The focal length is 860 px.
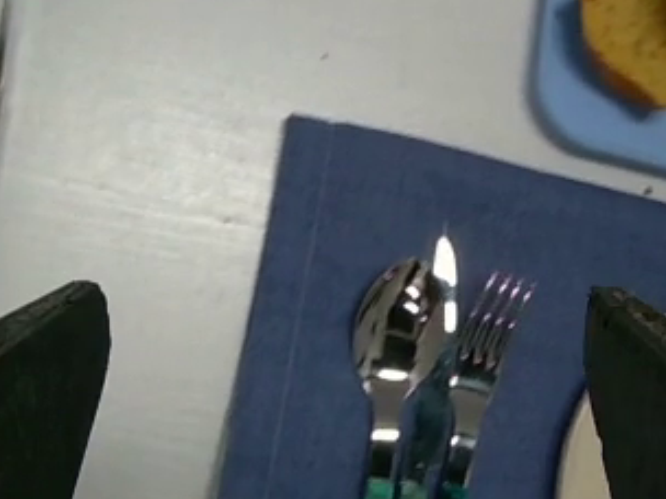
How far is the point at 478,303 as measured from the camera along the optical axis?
1.335ft

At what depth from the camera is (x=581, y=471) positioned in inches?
16.03

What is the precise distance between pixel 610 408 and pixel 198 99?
29.1 cm

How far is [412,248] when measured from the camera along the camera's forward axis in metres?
0.402

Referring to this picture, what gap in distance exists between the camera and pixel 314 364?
38.4cm

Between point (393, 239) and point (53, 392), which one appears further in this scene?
point (393, 239)

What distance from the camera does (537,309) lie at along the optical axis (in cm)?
41.5

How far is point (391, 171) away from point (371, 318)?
70mm

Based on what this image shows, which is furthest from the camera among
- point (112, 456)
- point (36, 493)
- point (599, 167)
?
point (599, 167)

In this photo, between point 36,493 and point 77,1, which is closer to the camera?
point 36,493

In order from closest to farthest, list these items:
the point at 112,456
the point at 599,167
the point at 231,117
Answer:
1. the point at 112,456
2. the point at 231,117
3. the point at 599,167

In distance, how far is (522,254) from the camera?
16.31 inches

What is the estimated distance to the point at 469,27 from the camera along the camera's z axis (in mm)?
424

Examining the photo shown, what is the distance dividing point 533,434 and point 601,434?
28.3 centimetres

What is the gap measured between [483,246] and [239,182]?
11.9 cm

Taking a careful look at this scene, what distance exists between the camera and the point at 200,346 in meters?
0.377

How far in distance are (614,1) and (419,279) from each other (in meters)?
0.175

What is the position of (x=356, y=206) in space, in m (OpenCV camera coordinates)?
(0.011, -0.020, 0.396)

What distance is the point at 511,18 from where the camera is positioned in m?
0.430

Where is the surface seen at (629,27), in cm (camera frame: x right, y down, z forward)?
(14.9, -11.1, 41.8)

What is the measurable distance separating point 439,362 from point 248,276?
3.76 inches

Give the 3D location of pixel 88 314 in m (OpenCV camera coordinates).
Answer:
(-0.040, 0.011, 0.145)

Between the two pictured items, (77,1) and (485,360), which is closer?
(77,1)
